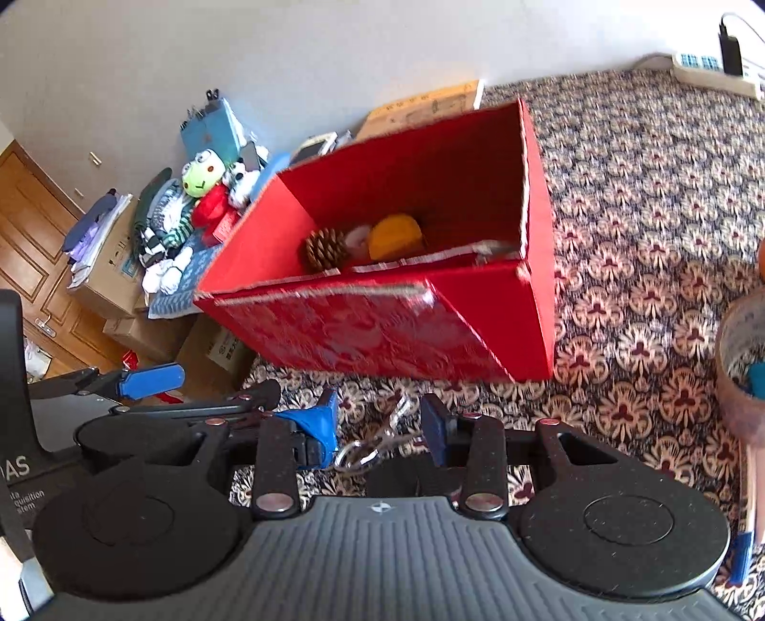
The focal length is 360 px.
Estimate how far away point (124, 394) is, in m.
0.164
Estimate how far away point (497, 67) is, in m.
0.519
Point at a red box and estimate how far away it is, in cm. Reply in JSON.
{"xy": [468, 309], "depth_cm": 18.6}
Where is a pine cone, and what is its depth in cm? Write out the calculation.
Location: (325, 244)
Edges: (306, 253), (345, 245)
Size in pixels = sqrt((345 - 306)^2 + (253 - 245)^2) = 40 px
True size ≈ 4.6 cm
Depth = focal length * true size / size in pixels = 360 * 4.6 / 40 = 41.4 cm
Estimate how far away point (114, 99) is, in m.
0.800
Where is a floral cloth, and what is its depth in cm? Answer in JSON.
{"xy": [654, 165], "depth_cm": 27.9}
